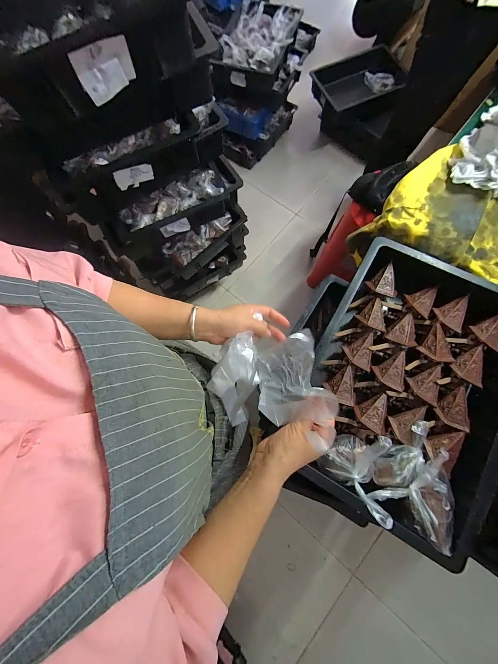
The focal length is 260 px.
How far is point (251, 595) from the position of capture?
1.01m

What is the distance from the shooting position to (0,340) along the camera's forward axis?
0.530 ft

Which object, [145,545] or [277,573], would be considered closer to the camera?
[145,545]

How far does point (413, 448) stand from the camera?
430mm

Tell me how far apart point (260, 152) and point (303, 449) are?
1.65 m

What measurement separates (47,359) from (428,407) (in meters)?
0.55

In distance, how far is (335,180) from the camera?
1.49 meters

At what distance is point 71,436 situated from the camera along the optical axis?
175 mm

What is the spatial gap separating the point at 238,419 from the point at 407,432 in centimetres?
28.8

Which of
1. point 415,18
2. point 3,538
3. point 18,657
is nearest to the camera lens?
point 18,657

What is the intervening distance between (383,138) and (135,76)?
1.45 meters

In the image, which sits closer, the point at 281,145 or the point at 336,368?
the point at 336,368

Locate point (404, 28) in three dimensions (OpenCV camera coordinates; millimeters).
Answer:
(795, -1548, 1330)

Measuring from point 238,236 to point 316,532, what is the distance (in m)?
1.26

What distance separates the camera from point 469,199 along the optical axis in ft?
1.90

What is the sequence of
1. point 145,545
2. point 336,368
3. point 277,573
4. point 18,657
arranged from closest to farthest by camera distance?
point 18,657, point 145,545, point 336,368, point 277,573

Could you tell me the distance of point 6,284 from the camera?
0.613 ft

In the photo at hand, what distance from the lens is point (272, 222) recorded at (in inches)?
57.13

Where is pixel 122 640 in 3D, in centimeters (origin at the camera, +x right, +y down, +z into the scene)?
(-7.0, 17.0, 14.4)

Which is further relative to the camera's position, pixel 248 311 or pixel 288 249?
pixel 288 249

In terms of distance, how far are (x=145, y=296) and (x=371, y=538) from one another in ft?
3.86

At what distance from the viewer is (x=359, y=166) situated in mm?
1475

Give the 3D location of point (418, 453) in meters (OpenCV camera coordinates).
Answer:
(0.277, 0.199, 0.426)
